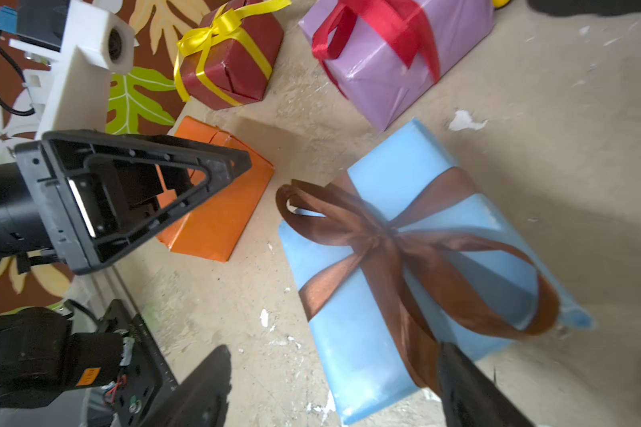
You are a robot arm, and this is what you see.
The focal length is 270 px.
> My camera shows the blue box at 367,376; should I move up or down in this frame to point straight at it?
Down
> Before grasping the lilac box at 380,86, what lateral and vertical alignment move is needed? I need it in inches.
Right 1.6 inches; up 2.7 inches
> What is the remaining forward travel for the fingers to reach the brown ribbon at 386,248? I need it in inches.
2.8 inches
